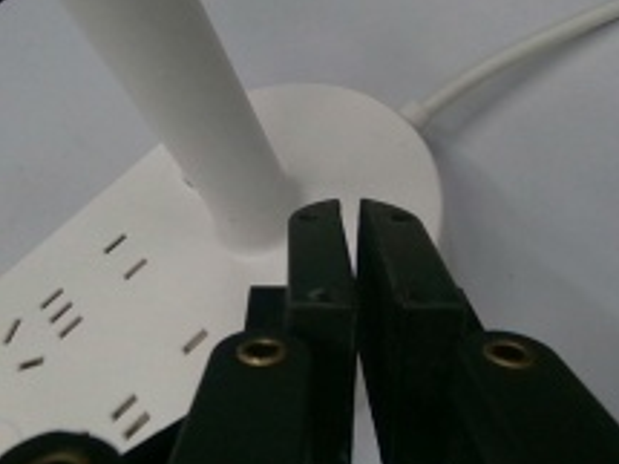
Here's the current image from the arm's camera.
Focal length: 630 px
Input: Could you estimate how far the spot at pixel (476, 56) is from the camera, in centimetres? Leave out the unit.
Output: 23.0
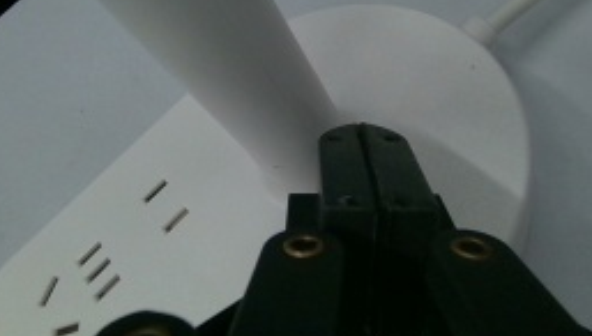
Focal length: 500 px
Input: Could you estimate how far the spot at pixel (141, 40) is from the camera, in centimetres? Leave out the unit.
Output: 7.8
